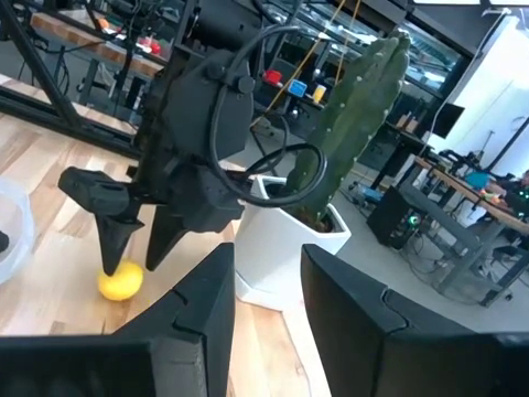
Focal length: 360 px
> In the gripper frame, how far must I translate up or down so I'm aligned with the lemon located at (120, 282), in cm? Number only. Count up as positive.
-15.1
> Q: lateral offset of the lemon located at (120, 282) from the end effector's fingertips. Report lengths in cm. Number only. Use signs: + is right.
-13.3
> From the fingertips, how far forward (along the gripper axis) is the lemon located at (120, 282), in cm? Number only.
21.0
